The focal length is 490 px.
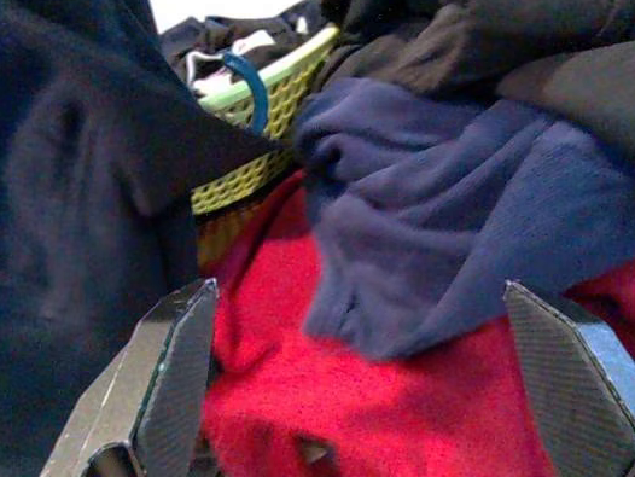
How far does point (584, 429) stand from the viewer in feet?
0.26

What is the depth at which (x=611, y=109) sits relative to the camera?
130 mm

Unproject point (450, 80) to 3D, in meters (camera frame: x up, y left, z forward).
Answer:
(0.061, -0.052, 0.184)

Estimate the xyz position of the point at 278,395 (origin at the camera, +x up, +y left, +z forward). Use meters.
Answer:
(-0.060, 0.015, 0.187)

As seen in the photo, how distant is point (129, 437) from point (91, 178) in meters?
0.13

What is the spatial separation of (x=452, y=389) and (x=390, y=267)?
0.05 m

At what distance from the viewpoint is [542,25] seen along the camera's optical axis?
15.5 cm

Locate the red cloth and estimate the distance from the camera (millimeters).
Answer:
(418, 430), 157 millimeters

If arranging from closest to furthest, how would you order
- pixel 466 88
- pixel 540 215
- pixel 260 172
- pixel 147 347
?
pixel 147 347, pixel 540 215, pixel 466 88, pixel 260 172

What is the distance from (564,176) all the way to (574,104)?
2.3cm

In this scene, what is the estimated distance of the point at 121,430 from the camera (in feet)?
0.22

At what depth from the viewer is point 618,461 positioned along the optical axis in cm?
7.2

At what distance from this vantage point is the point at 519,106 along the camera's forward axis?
0.523ft

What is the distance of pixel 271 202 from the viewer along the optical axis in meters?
0.30

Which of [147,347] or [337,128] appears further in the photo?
[337,128]

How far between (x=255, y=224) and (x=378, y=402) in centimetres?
15.4

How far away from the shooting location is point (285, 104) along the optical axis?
0.34 metres

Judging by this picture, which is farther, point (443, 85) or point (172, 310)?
point (443, 85)
